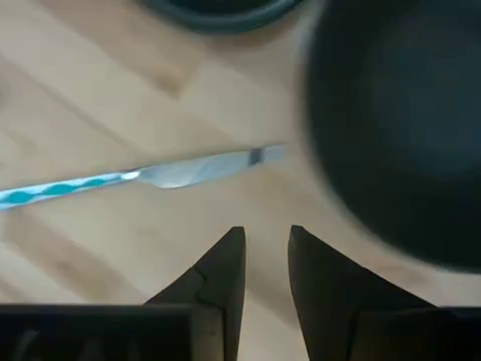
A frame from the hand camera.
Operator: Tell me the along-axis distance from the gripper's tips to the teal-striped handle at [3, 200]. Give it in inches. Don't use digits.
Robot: five inches
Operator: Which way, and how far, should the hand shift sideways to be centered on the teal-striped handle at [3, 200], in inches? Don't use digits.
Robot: left by seven inches
